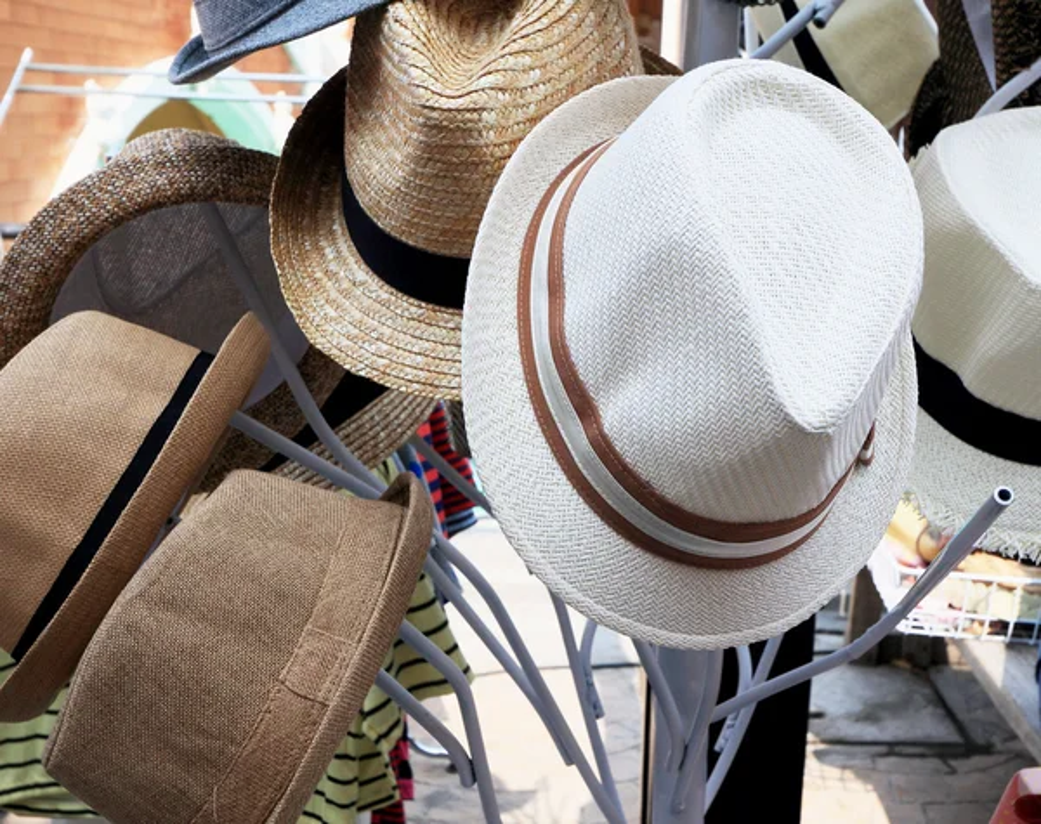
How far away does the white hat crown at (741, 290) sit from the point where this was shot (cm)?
70.8 centimeters
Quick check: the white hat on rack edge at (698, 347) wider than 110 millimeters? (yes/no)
yes
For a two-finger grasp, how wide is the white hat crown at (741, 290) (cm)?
15.1 centimeters
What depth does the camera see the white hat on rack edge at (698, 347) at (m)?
0.720 meters
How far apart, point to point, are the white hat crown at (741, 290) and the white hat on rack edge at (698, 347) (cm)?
3.1 centimeters
